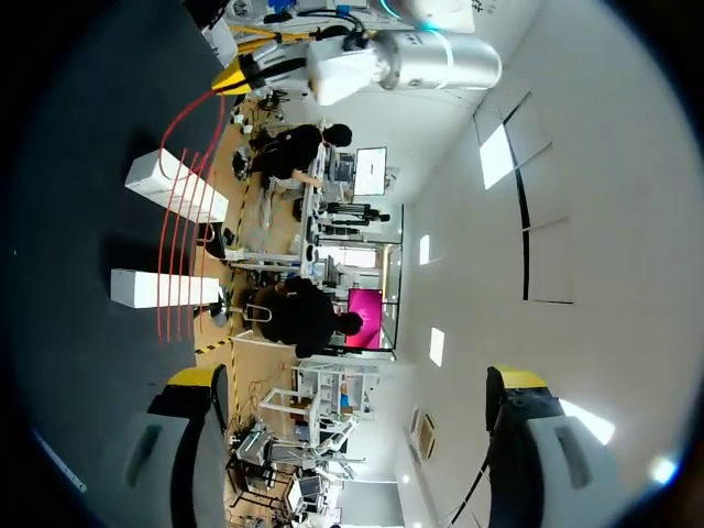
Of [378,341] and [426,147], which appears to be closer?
[378,341]

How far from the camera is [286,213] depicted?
354.0cm

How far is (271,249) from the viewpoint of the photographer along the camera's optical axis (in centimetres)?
306.3

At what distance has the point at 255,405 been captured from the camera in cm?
242.6

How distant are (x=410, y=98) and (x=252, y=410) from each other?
14.436 ft

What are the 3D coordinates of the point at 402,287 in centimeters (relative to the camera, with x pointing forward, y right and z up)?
(582.8, 112.4, -46.7)

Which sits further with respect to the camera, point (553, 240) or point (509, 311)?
point (509, 311)

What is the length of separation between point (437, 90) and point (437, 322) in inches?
139.62

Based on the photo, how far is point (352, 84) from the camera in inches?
7.92

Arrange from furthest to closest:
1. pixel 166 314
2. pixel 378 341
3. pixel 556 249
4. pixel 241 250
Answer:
pixel 378 341
pixel 241 250
pixel 556 249
pixel 166 314

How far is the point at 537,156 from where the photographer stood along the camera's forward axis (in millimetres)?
1321

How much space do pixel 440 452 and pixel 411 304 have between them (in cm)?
362.2

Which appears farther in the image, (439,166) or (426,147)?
(439,166)

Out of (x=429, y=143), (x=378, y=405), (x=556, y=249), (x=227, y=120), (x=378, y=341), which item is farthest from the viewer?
(x=378, y=405)

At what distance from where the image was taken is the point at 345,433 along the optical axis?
219.2cm

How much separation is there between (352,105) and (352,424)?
156.46 inches

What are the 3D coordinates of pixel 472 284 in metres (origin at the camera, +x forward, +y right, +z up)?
(2.645, 1.430, -0.188)

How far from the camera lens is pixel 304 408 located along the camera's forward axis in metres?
3.883

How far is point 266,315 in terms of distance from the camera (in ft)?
5.389

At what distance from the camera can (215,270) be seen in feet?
5.708

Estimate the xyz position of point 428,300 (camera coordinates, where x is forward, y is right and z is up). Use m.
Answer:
(4.388, 1.387, -0.620)

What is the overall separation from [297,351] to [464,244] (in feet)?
8.229

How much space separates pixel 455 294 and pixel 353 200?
340.4 centimetres
